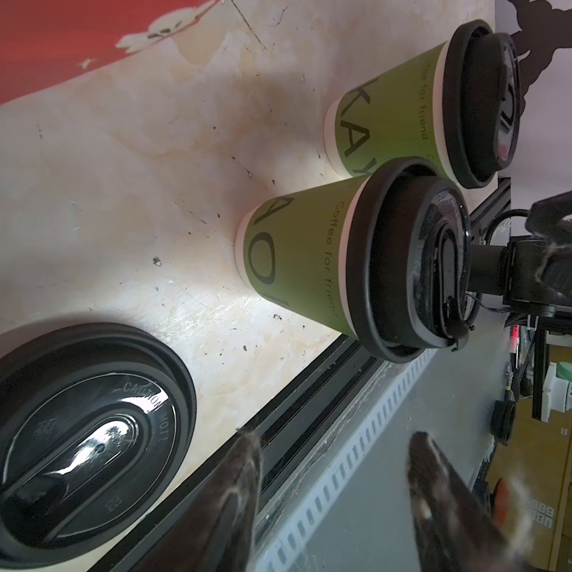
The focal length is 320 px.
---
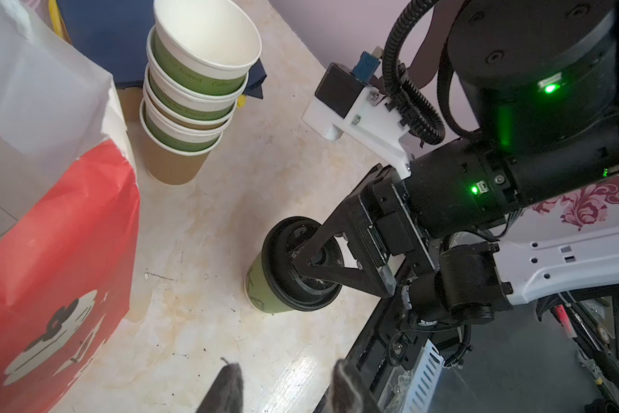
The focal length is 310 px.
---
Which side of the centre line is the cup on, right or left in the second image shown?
left
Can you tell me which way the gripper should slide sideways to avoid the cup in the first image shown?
left
